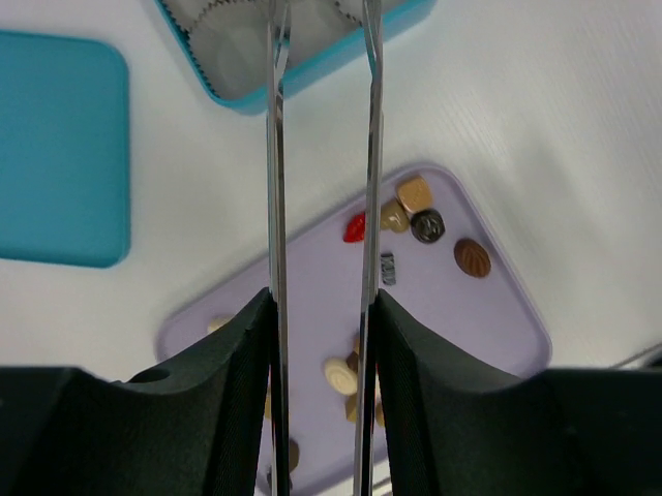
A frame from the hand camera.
> To approach the teal lid near <65, 211> from the side away from the dark brown oval chocolate near <472, 258>, do I come in from the right or left, in the camera view?
left
> False or true: from the camera, it is false that the dark brown oval chocolate near <472, 258> is right of the teal lid near <65, 211>?
false
